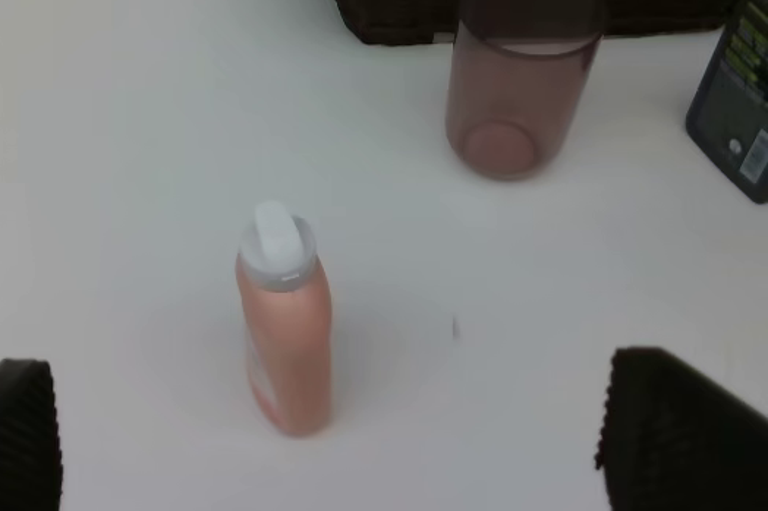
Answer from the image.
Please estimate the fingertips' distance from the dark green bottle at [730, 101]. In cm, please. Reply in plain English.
The gap is 38.3 centimeters.
